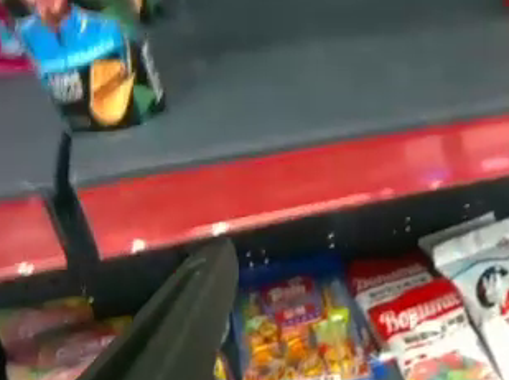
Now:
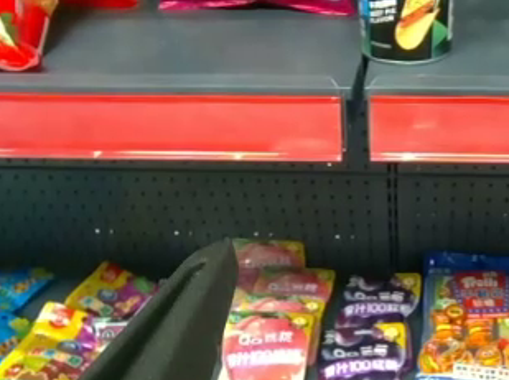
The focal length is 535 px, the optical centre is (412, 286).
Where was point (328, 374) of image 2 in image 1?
out of view
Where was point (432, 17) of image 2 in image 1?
[129, 83]
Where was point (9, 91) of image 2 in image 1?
out of view
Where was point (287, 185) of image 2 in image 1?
hidden
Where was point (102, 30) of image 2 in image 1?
out of view
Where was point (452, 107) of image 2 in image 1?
[176, 184]
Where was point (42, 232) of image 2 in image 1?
out of view
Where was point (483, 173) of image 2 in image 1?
hidden
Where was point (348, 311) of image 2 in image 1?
hidden
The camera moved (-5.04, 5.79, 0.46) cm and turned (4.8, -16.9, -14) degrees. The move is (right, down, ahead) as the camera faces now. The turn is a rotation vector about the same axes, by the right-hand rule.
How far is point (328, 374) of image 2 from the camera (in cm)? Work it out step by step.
Match in image 1: out of view, so can't triangulate
Depth ≈ 65.5 cm
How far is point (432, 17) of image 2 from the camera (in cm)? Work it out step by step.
Match in image 1: (129, 83)
Lens distortion: small
Without the rotation = (129, 83) rotated by (-4.8, 16.9, 14) degrees = (356, 111)
Parallax in y = 111 - 17 = 94 px
Pixels from centre = 111 - 286 = -175 px
Depth = (focal length · move down - pixels from centre · move ahead) / parallax = (535 · 5.79 - (-175) · 0.46) / 94 = (3097.65 - (-80.5)) / 94 = 3178.15 / 94 = 33.8 cm
